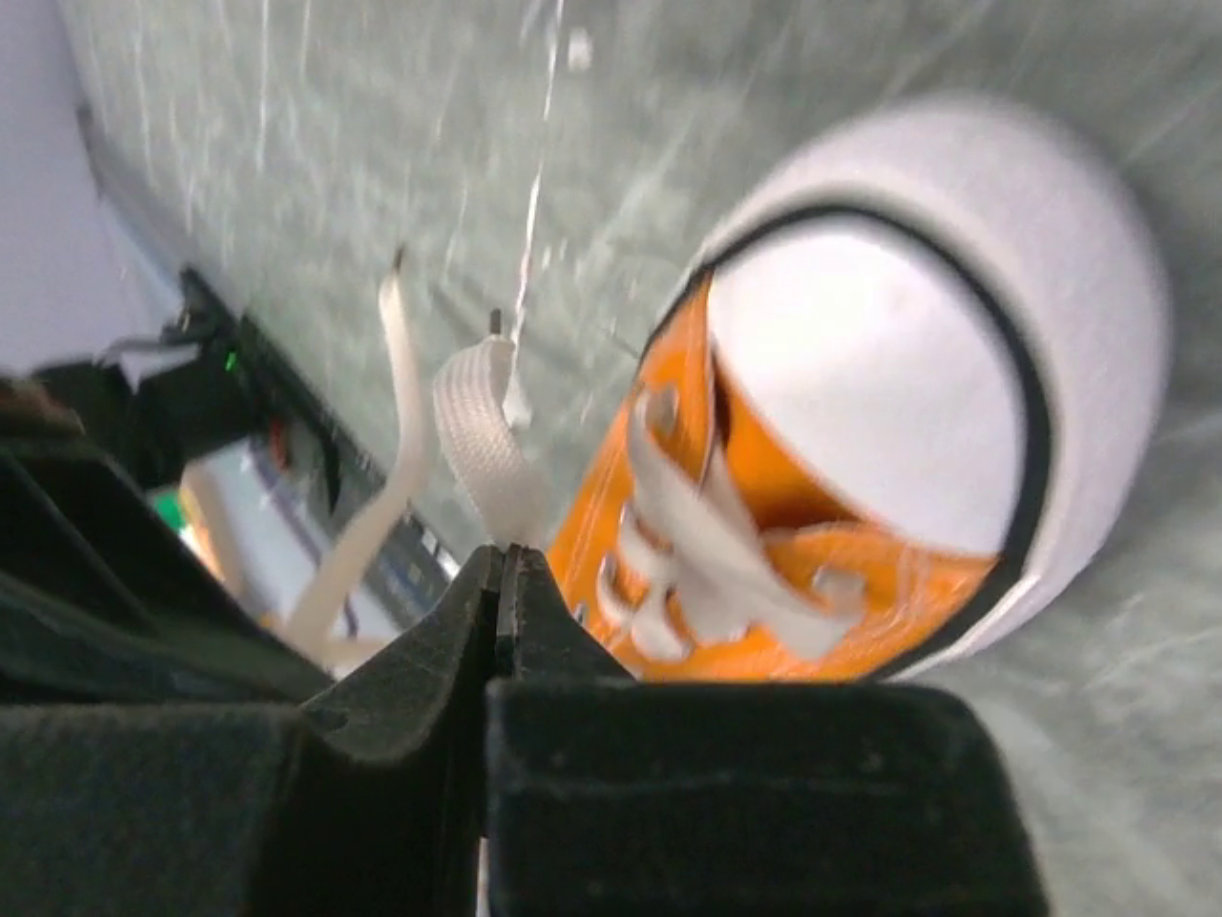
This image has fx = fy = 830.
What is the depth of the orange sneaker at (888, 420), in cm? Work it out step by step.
Actual size ≈ 7.9 cm
Edges: (669, 311), (1108, 530)
Size in the image = √((1108 - 669)² + (530 - 311)²) = 491 px
Distance = focal length · actual size / size in the image = 830 · 7.9 / 491 = 13.4 cm
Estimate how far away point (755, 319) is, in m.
0.13
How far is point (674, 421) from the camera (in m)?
0.15
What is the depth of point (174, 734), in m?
0.03
